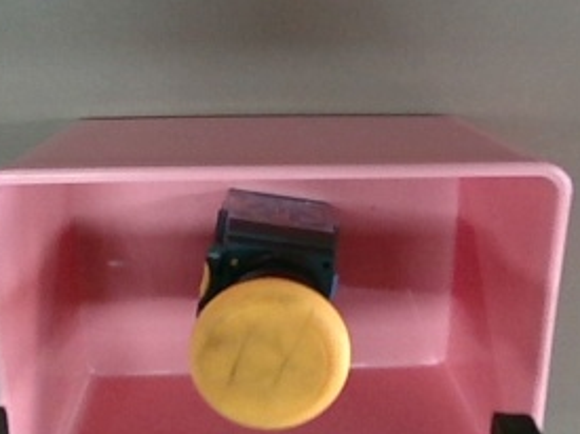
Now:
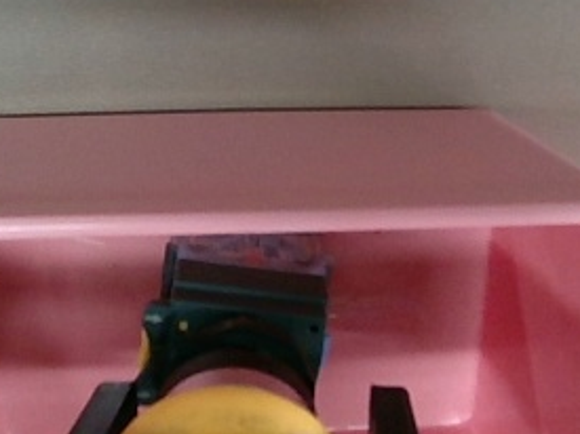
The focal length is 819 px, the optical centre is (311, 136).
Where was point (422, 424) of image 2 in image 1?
[410, 363]
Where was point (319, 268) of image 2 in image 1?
[329, 228]
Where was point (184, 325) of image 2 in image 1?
[235, 261]
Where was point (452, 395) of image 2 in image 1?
[431, 339]
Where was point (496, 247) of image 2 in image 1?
[461, 221]
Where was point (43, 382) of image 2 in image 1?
[117, 324]
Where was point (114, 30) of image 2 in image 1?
[182, 56]
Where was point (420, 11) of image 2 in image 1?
[403, 44]
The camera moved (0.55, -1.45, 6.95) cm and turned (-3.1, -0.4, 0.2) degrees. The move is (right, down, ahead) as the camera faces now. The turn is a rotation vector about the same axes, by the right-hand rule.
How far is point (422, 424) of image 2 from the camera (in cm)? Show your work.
Same point in image 1: (410, 363)
Lens distortion: small
Without the rotation = (410, 363) rotated by (3.1, 0.4, -0.2) degrees = (415, 316)
Shift in y = 316 − 424 = -108 px
Pixels from centre = 316 − 136 = 180 px
Depth = (focal length × move down − pixels from centre × move ahead) / shift = (819 × (-1.45) − 180 × 6.95) / (-108) = (-1187.55 − 1251) / (-108) = -2438.55 / (-108) = 22.6 cm
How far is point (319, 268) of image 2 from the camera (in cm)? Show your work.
Same point in image 1: (329, 228)
Lens distortion: small
Without the rotation = (329, 228) rotated by (3.1, 0.4, -0.2) degrees = (335, 183)
Shift in y = 183 − 268 = -85 px
Pixels from centre = 183 − 136 = 47 px
Depth = (focal length × move down − pixels from centre × move ahead) / shift = (819 × (-1.45) − 47 × 6.95) / (-85) = (-1187.55 − 326.65) / (-85) = -1514.2 / (-85) = 17.8 cm
